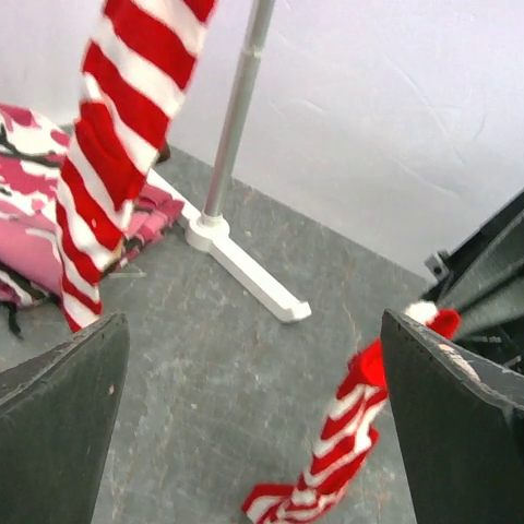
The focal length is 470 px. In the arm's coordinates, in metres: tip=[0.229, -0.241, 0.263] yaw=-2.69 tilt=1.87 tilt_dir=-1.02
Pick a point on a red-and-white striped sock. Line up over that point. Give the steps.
Red-and-white striped sock: at (147, 37)
Where the gripper would land: below the image
Error right in the image ≈ -0.066 m
Error up in the image ≈ 0.116 m
Image right, in the arm's axes = (cos(yaw), sin(yaw)) = (cos(-2.69), sin(-2.69)) = (-0.900, -0.436)
Image up, in the arm's axes = (-sin(yaw), cos(yaw)) = (0.436, -0.900)
Move = error right * image right + error up * image up = -0.066 * (-0.900, -0.436) + 0.116 * (0.436, -0.900) = (0.110, -0.076) m
New position = tip + move = (0.229, -0.241) + (0.110, -0.076) = (0.339, -0.317) m
Distance to move = sqrt(0.110^2 + (-0.076)^2) = 0.134 m
Already lined up (within 0.02 m)? 0.134 >= 0.02, so no
